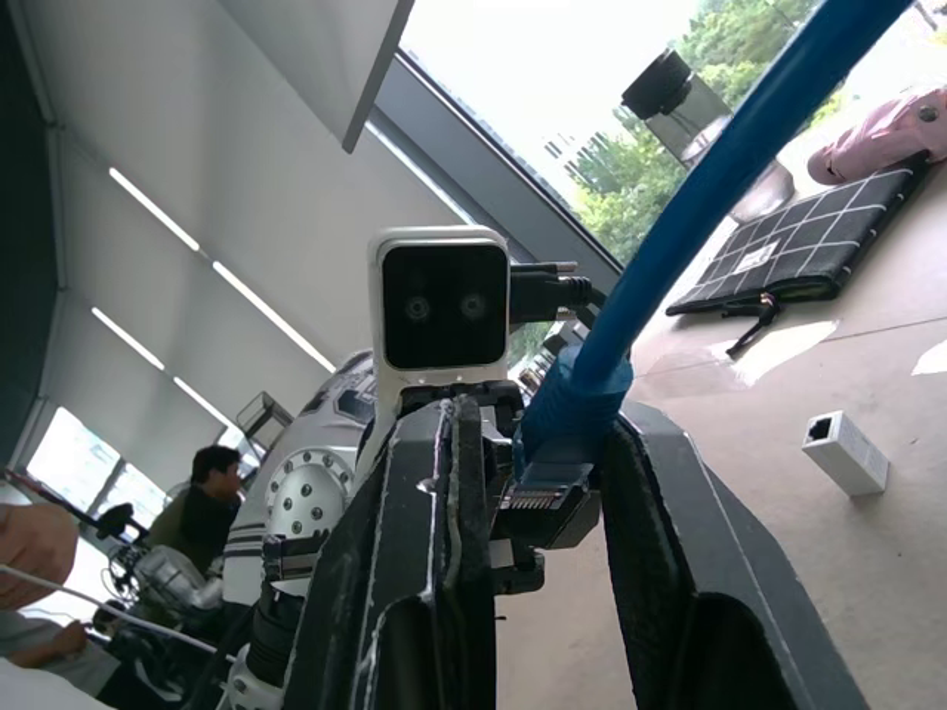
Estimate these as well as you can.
[request] What's the depth to the white coupler? (Unit: cm) Just the number.
[reply] 25.5
[request] gripper aperture needed for the white coupler? (Unit: cm) Just the number.
[reply] 2.4
